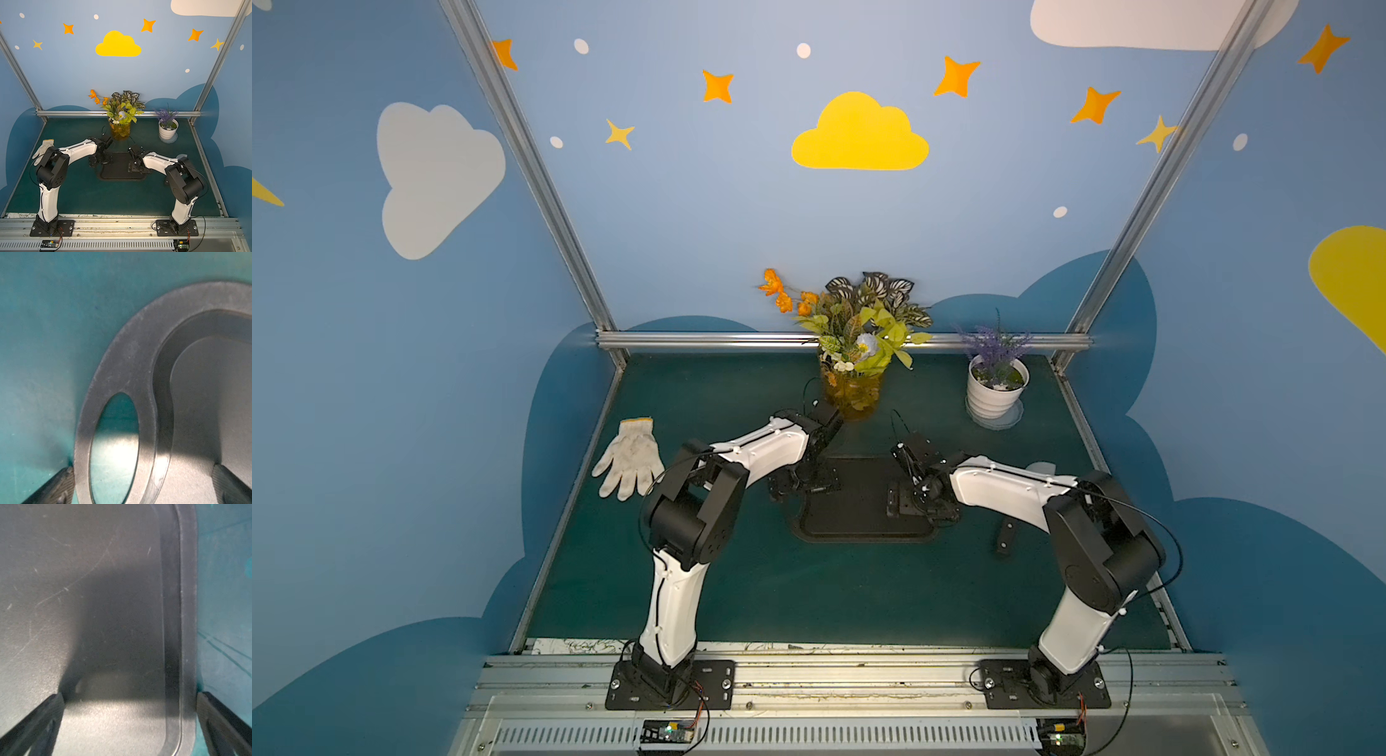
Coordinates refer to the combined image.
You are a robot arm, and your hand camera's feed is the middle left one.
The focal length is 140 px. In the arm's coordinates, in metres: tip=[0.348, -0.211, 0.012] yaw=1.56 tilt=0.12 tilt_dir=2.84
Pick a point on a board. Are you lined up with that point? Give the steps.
Board: at (251, 404)
Where the gripper would land: (145, 465)
Error right in the image ≈ 0.061 m
Error up in the image ≈ 0.043 m
Image right, in the arm's axes = (cos(yaw), sin(yaw)) = (cos(1.56), sin(1.56)) = (0.011, 1.000)
Image up, in the arm's axes = (-sin(yaw), cos(yaw)) = (-1.000, 0.011)
Move = error right * image right + error up * image up = 0.061 * (0.011, 1.000) + 0.043 * (-1.000, 0.011) = (-0.042, 0.061) m
New position = tip + move = (0.348, -0.211) + (-0.042, 0.061) = (0.306, -0.150) m
Length of the move = sqrt((-0.042)^2 + 0.061^2) = 0.074 m
Lined up (within 0.02 m)? 0.074 >= 0.02, so no
